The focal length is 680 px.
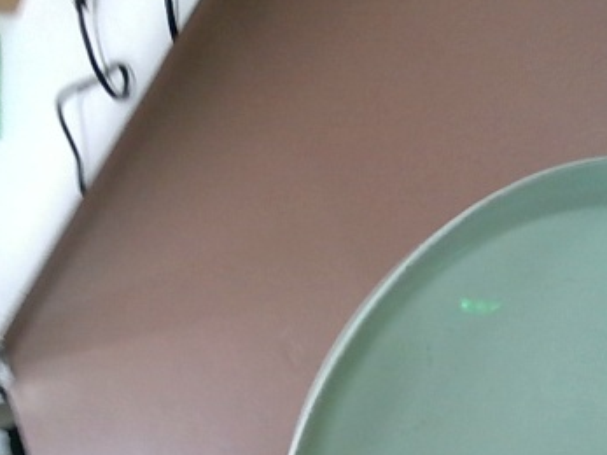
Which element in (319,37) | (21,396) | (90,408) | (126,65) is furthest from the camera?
(21,396)

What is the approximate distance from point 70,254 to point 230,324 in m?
0.302

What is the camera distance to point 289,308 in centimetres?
53.5

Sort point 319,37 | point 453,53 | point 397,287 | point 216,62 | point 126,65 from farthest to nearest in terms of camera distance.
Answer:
point 126,65 → point 216,62 → point 319,37 → point 453,53 → point 397,287

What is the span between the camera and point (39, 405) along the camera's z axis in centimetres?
95.4

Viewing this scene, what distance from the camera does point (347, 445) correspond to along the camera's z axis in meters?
0.146

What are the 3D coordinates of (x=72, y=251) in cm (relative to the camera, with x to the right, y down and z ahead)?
(-27.1, 2.9, 80.5)

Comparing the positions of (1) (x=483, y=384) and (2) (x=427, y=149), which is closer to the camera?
(1) (x=483, y=384)

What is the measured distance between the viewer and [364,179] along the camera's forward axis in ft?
1.519

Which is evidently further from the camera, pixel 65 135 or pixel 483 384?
pixel 65 135

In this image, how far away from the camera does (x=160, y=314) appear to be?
67.8 centimetres

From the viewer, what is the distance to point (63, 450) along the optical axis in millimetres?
913

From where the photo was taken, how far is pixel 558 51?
14.06 inches

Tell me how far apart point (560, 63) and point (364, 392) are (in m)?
0.271

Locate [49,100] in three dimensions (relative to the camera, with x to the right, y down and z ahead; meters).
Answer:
(-0.288, -0.142, 0.797)

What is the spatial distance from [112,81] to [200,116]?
0.150m

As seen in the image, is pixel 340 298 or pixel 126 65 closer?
pixel 340 298

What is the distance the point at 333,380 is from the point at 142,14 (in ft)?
1.842

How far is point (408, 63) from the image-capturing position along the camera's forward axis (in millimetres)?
427

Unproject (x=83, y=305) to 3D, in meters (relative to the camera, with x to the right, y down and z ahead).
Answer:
(-0.260, 0.093, 0.802)

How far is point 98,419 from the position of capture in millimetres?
818

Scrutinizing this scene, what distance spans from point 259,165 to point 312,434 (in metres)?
0.409

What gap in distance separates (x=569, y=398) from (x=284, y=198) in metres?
0.383
